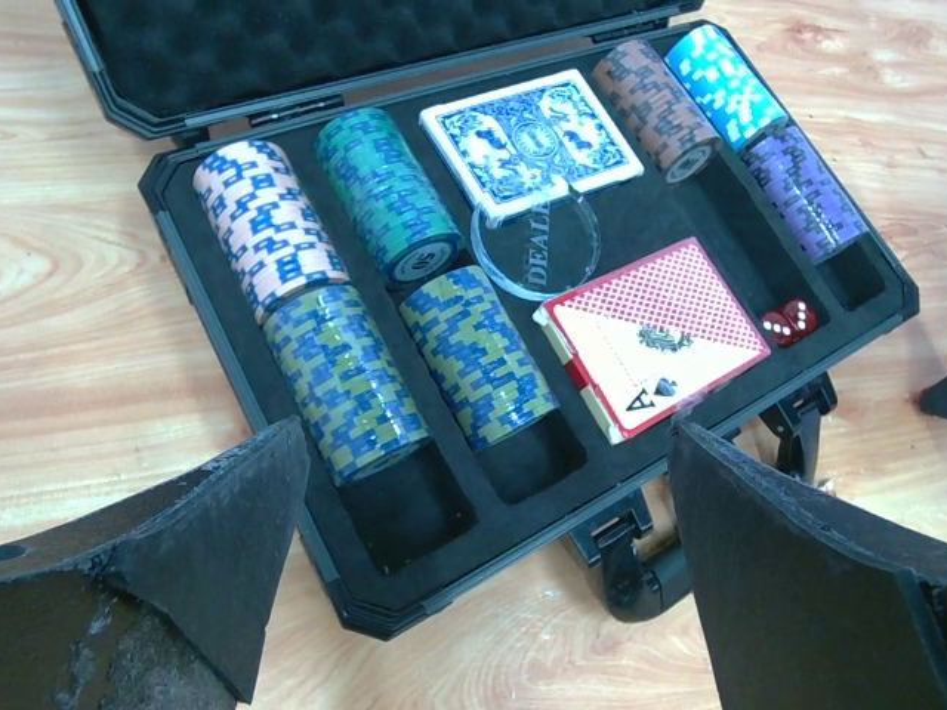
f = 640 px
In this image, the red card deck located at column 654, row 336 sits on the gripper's right.
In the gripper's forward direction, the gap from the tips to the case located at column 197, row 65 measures 18.6 centimetres.
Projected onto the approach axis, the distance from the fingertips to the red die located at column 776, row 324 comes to 13.0 centimetres.
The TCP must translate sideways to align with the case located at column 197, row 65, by 12.5 centimetres to the left.
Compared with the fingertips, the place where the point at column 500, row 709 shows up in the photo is lower.
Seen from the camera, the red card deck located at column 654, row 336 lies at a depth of 27.4 centimetres.
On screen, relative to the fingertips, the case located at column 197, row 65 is higher.
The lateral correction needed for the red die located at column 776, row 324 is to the right.
